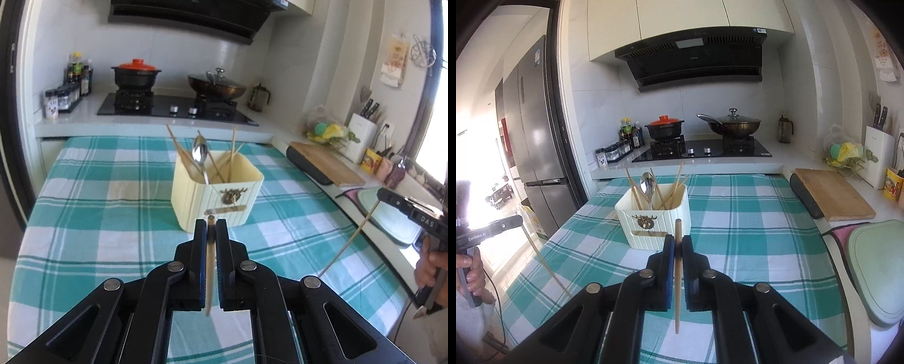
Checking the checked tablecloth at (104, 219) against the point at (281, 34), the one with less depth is the checked tablecloth at (104, 219).
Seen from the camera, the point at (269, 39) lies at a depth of 118.5 centimeters.
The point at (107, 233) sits 34.3 centimeters from the camera.
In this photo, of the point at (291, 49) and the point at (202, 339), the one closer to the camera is the point at (202, 339).
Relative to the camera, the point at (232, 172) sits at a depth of 48.2 centimeters.
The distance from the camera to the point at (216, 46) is 110.3 centimeters.
